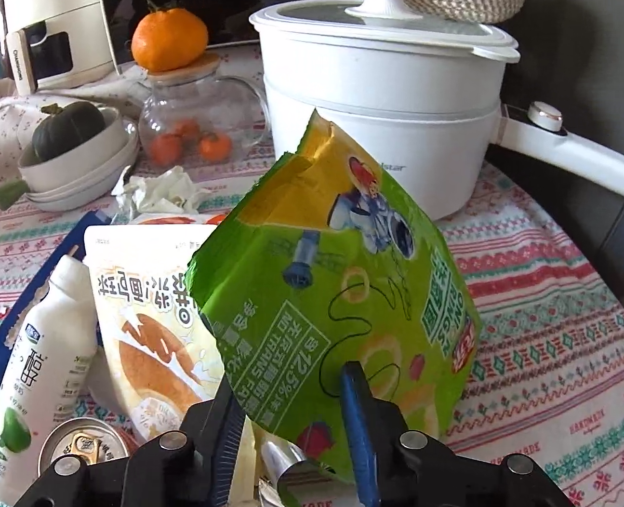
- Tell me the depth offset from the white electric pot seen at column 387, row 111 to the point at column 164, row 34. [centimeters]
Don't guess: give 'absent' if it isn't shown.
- About 5.4 cm
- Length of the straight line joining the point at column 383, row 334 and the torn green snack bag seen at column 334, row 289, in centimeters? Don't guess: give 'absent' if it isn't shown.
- About 2.7 cm
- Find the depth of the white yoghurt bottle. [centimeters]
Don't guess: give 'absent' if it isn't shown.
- About 14.1 cm
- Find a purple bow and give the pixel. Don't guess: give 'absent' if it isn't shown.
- absent
